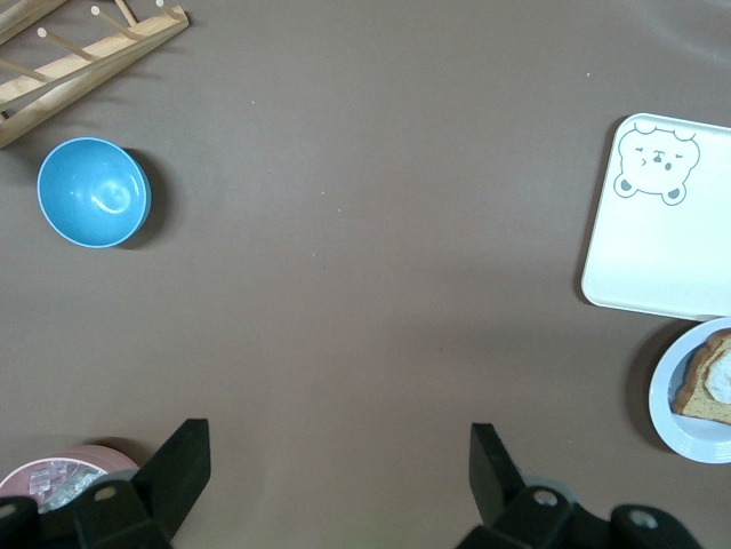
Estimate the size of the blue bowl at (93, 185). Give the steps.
Physical size ≈ 13.3 cm
Edges: (55, 229), (129, 156)
Apparent size = √((129 − 55)² + (229 − 156)²) = 104 px
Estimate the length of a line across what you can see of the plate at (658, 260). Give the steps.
Physical size ≈ 26.7 cm
Edges: (654, 312), (683, 120)
Apparent size = √((683 − 654)² + (312 − 120)²) = 194 px
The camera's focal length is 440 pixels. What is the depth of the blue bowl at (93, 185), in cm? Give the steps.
Depth = focal length × physical size / apparent size = 440 × 13.3 / 104 = 56.3 cm
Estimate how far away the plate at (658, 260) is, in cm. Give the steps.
Depth = focal length × physical size / apparent size = 440 × 26.7 / 194 = 60.6 cm
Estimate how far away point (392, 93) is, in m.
0.584
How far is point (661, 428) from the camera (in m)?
0.636
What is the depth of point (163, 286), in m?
0.615
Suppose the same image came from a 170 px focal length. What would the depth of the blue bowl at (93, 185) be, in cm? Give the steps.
Depth = focal length × physical size / apparent size = 170 × 13.3 / 104 = 21.7 cm
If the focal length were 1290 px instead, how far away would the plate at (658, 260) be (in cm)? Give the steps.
Depth = focal length × physical size / apparent size = 1290 × 26.7 / 194 = 177.5 cm
